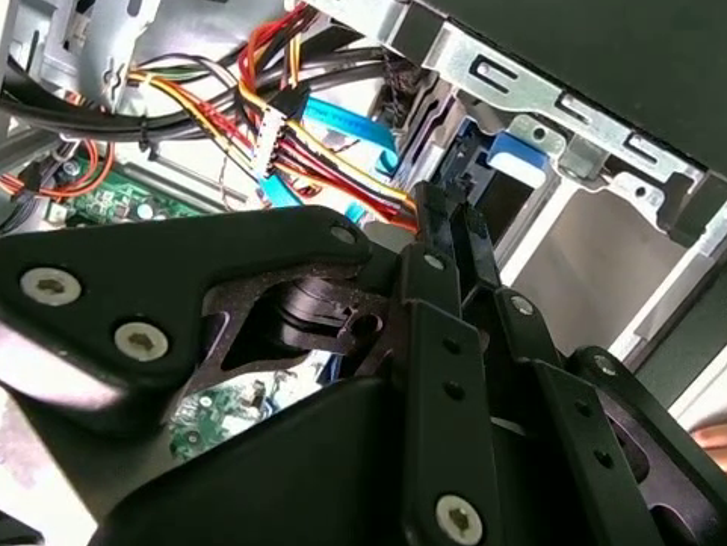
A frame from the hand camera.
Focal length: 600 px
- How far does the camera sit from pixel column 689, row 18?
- 13.4 cm, roughly.
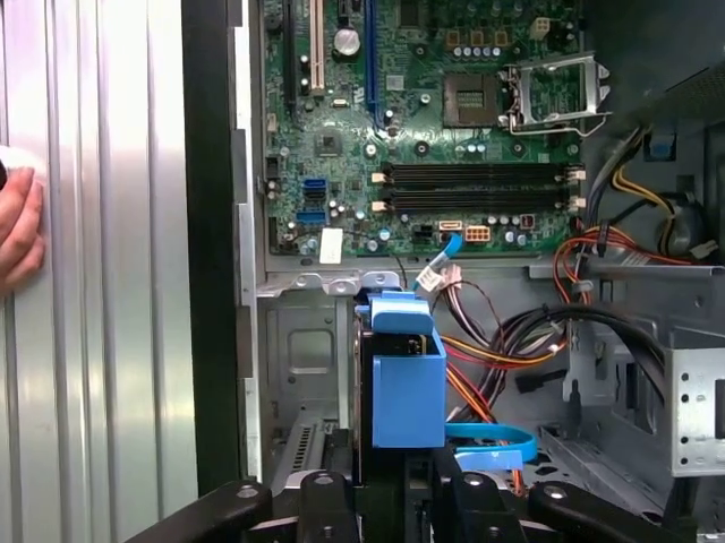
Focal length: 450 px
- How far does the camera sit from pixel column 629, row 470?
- 29.7 cm, roughly.
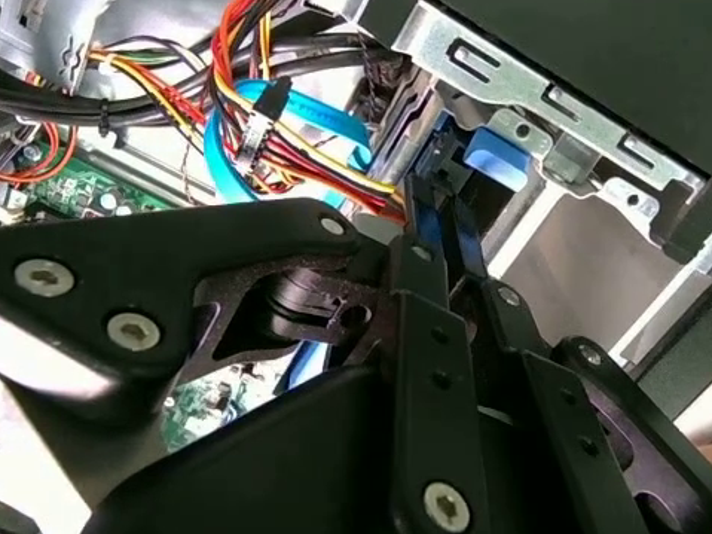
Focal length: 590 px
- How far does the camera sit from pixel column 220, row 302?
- 9.4 cm, roughly.
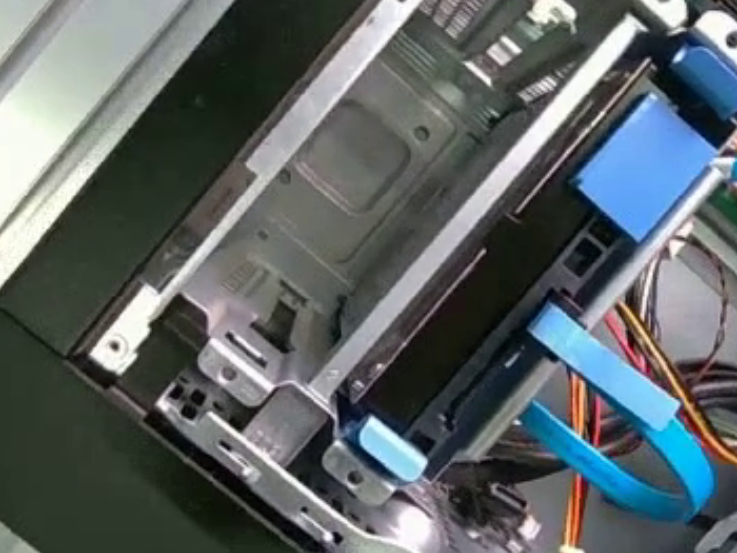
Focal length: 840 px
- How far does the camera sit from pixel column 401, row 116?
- 32.8 cm, roughly.
